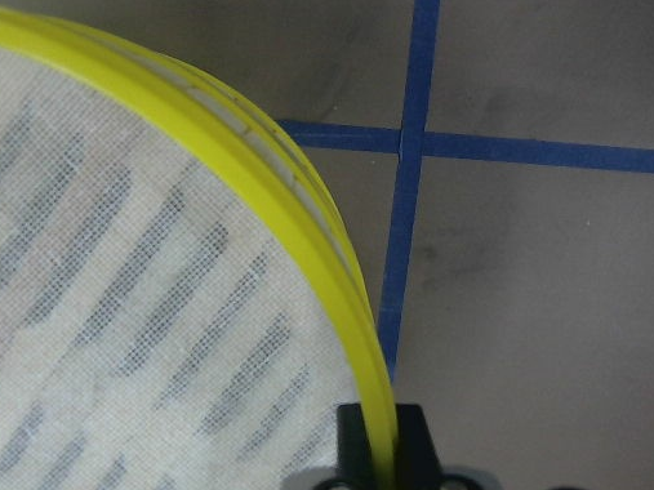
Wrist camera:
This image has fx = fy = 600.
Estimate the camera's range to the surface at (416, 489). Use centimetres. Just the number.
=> 12.1
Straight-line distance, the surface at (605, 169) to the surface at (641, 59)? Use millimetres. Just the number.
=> 46
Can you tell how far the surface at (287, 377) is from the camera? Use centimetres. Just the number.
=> 17.9
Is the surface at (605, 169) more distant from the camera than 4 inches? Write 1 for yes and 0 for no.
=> 1
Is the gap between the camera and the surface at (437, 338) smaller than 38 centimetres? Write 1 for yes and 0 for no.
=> 1
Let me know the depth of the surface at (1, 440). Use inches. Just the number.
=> 7.6
